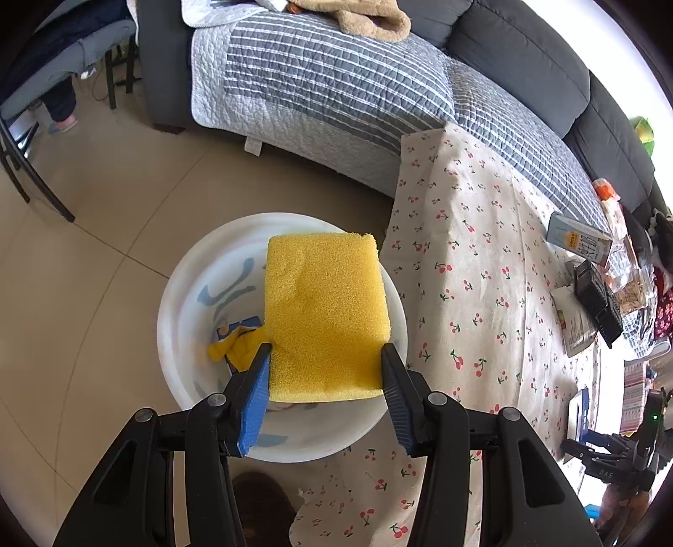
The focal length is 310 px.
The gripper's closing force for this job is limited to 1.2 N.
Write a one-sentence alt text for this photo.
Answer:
A gripper holds a sponge over a round basin beside a sofa and a cherry-patterned cloth.
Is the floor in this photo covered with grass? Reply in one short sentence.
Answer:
No, the floor is covered with beige tiles.
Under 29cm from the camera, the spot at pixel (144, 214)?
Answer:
nope
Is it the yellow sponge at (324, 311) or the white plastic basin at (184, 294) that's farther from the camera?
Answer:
white plastic basin
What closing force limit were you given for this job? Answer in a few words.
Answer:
1.2 N
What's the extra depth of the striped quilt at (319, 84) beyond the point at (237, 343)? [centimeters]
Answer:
7.9
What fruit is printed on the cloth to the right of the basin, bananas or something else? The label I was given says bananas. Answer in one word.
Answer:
Cherries
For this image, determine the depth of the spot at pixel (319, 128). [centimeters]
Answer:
45.9
